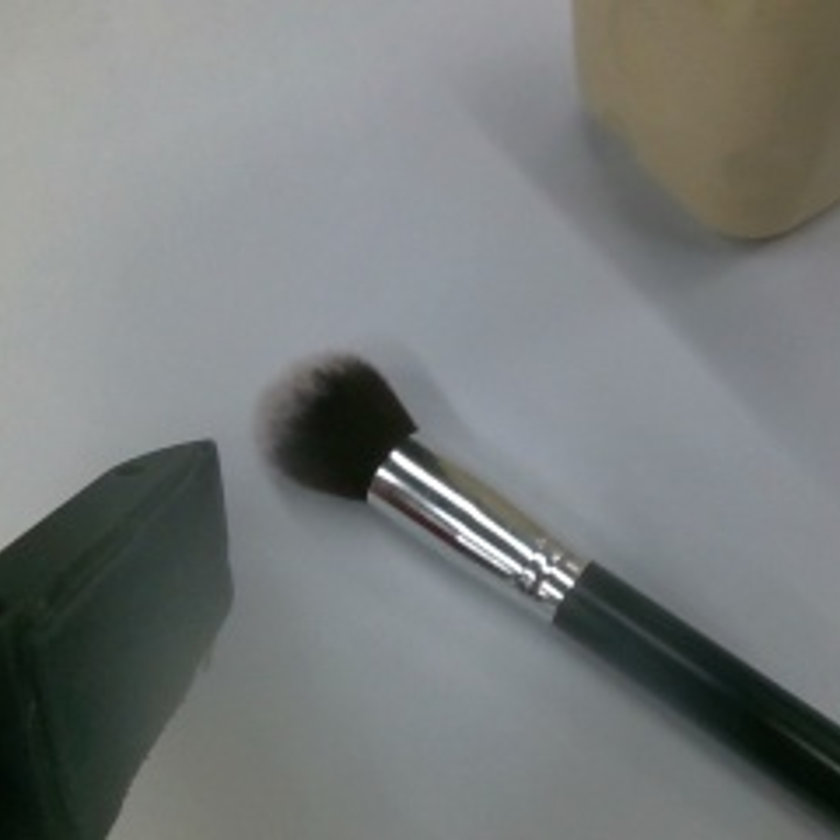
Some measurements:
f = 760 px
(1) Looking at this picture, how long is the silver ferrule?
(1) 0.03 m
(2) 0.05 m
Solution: 2
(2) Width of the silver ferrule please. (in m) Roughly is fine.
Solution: 0.02 m.
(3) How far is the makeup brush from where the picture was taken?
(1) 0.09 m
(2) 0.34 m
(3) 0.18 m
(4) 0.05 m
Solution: 3
